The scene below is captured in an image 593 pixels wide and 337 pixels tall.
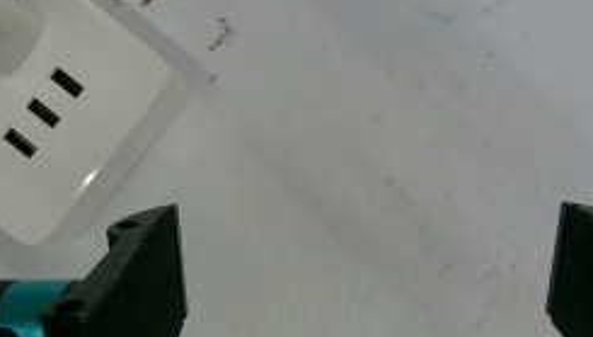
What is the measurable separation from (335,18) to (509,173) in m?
0.098

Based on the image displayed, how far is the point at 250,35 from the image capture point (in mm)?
224

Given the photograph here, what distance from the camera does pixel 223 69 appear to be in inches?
8.80

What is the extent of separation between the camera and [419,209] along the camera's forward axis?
0.220m

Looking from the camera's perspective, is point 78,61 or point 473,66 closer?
point 78,61

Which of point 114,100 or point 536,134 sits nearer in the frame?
point 114,100

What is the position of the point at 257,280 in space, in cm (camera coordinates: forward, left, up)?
(22.1, 1.6, -4.7)

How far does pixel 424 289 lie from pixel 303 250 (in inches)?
2.13

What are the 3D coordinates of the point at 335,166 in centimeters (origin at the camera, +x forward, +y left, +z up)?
(22.2, -1.6, 0.1)

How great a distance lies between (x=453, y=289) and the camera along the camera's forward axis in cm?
21.9

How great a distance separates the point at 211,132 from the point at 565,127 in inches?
5.87

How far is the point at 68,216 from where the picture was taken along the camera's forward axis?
0.197 metres

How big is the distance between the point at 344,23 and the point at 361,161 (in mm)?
58

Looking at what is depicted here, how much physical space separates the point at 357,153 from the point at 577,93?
0.097 metres

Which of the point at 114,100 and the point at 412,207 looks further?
the point at 412,207

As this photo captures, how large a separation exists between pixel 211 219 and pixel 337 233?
0.053 metres

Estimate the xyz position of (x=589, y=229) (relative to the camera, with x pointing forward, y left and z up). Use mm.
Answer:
(91, -52, -11)

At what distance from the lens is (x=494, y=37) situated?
0.728 ft

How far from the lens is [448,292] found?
21.9 cm

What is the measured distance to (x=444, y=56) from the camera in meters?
0.222

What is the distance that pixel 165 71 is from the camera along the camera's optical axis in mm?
194
